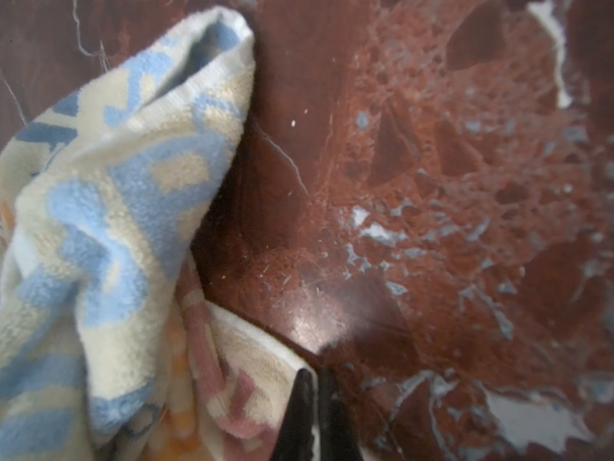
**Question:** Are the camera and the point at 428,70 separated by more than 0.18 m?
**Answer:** no

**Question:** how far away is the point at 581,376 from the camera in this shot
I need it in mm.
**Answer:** 64 mm from the camera.

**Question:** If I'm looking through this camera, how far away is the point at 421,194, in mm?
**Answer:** Somewhere near 80 mm.

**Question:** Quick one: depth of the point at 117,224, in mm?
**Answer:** I'd say 76 mm.

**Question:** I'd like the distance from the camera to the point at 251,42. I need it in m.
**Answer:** About 0.104 m from the camera.

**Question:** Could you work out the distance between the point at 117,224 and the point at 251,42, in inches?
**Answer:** My estimate is 3.2 in.

